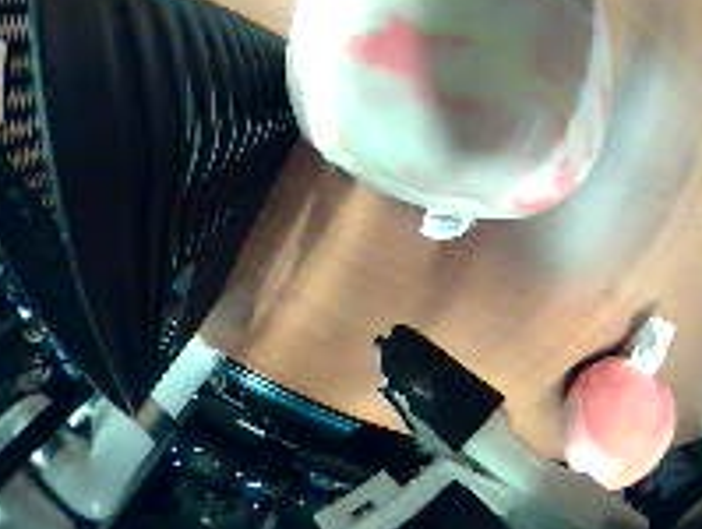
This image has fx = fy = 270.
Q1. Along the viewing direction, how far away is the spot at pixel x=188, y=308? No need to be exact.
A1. Roughly 14 centimetres.

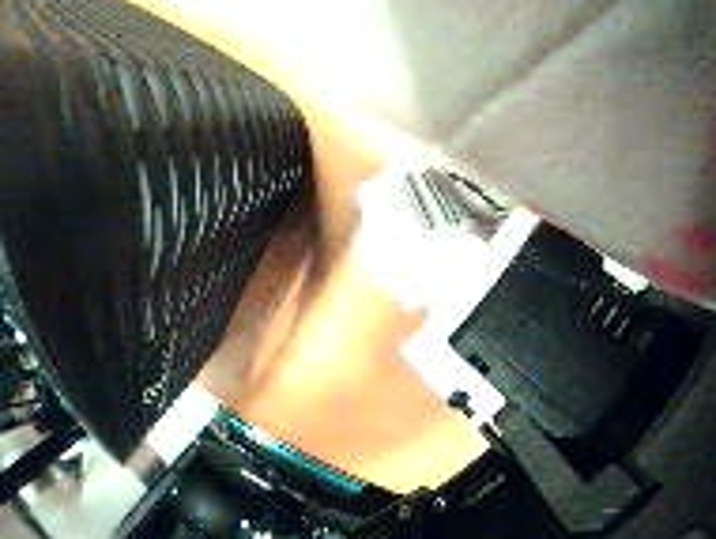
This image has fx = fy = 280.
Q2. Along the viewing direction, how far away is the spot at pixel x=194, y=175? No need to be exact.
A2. Roughly 7 centimetres.

